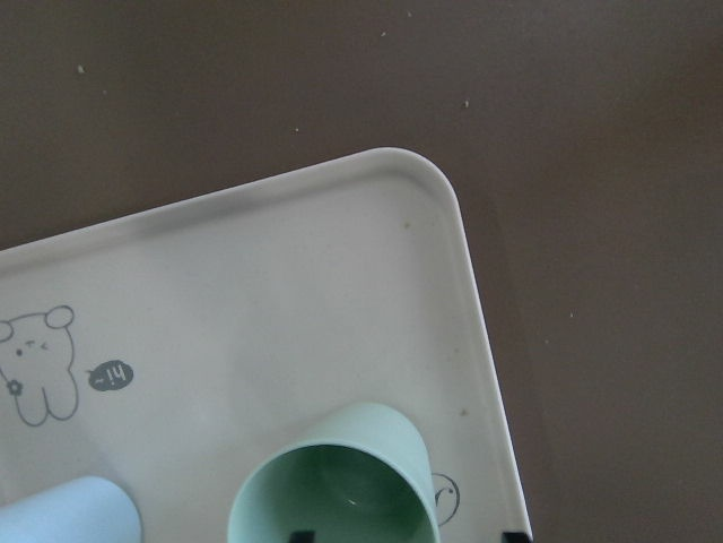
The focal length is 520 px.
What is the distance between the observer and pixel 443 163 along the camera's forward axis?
9.90 inches

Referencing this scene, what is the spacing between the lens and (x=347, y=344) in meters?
0.262

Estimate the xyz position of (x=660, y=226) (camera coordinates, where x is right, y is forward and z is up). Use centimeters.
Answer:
(13.3, 23.4, 1.9)

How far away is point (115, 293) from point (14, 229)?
7.5 cm

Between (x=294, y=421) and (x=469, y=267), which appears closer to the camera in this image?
(x=469, y=267)

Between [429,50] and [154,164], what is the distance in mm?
155

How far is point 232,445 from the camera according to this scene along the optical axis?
27.6 centimetres

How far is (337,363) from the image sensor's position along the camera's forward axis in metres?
0.263

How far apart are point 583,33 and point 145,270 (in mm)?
247

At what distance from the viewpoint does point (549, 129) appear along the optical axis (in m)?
0.242

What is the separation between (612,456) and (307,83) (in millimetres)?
231

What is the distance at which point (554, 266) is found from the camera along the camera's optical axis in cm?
24.3

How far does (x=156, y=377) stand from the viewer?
0.283 m

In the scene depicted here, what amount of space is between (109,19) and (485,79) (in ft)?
0.668

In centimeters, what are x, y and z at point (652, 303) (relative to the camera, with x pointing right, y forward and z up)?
(13.1, 23.6, -1.5)

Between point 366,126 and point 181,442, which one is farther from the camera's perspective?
point 181,442

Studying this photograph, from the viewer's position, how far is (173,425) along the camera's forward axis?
282 millimetres

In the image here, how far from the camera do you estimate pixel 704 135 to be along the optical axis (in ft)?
0.753

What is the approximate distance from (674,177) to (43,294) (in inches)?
12.99

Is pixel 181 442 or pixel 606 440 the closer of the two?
pixel 606 440

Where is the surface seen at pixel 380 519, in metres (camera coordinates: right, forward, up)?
(0.008, 0.254, -0.122)
